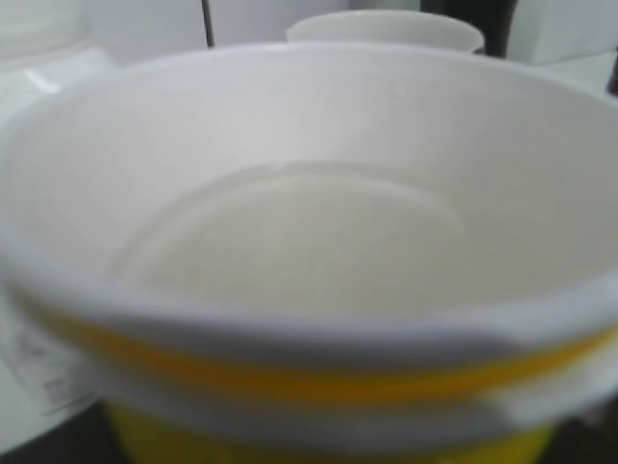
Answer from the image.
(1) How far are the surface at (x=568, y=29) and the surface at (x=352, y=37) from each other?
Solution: Roughly 327 millimeters
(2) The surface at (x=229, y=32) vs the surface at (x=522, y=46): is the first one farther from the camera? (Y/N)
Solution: N
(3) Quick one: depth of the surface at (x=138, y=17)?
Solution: Roughly 292 millimeters
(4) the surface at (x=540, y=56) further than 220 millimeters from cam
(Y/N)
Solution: Y
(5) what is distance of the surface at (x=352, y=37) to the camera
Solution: Roughly 218 millimeters
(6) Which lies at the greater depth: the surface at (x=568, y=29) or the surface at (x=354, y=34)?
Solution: The surface at (x=568, y=29)
